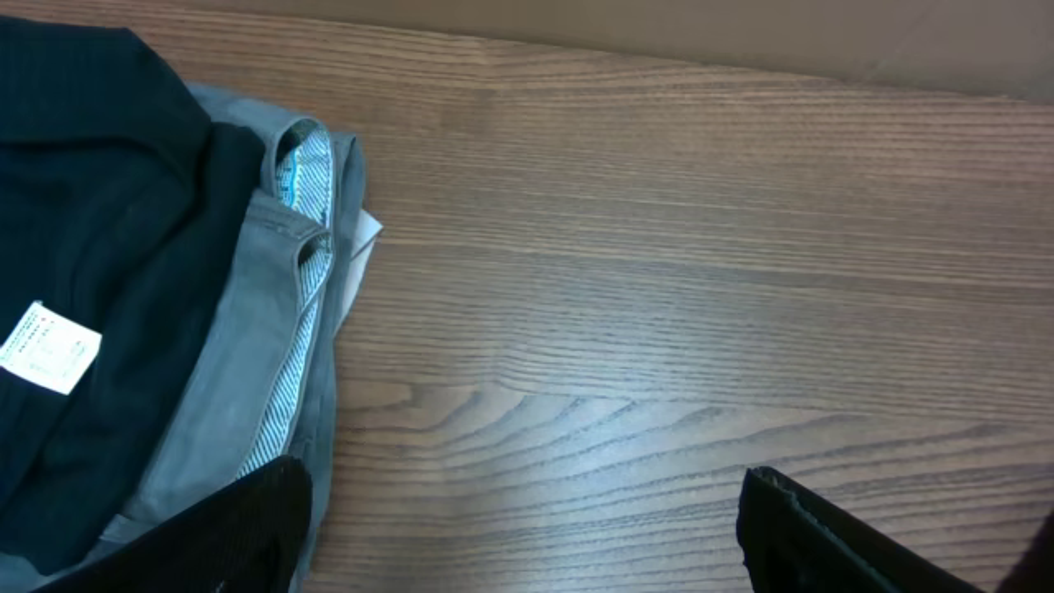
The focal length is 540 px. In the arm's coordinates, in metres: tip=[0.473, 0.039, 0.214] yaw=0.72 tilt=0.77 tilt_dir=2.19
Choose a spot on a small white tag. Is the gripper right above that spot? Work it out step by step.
Small white tag: pixel (50, 351)
Where the gripper would land: (487, 475)
Error right in the image ~ -0.176 m
Error up in the image ~ 0.044 m
Image right, in the arm's axes = (cos(yaw), sin(yaw)) = (cos(0.72), sin(0.72)) = (0.752, 0.659)
Image up, in the arm's axes = (-sin(yaw), cos(yaw)) = (-0.659, 0.752)
Move = error right * image right + error up * image up = -0.176 * (0.752, 0.659) + 0.044 * (-0.659, 0.752) = (-0.161, -0.083) m
Target = tip + move = (0.473, 0.039) + (-0.161, -0.083) = (0.312, -0.044) m
Length of the move = sqrt((-0.161)**2 + (-0.083)**2) = 0.181 m
Lined up (within 0.02 m)? 0.181 >= 0.02, so no
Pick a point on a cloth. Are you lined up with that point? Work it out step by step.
Cloth: pixel (129, 175)
Where the gripper would land: (487, 475)
Error right in the image ~ -0.142 m
Error up in the image ~ 0.106 m
Image right, in the arm's axes = (cos(yaw), sin(yaw)) = (cos(0.72), sin(0.72)) = (0.752, 0.659)
Image up, in the arm's axes = (-sin(yaw), cos(yaw)) = (-0.659, 0.752)
Move = error right * image right + error up * image up = -0.142 * (0.752, 0.659) + 0.106 * (-0.659, 0.752) = (-0.177, -0.014) m
Target = tip + move = (0.473, 0.039) + (-0.177, -0.014) = (0.296, 0.025) m
Length of the move = sqrt((-0.177)**2 + (-0.014)**2) = 0.178 m
Lined up (within 0.02 m)? 0.178 >= 0.02, so no
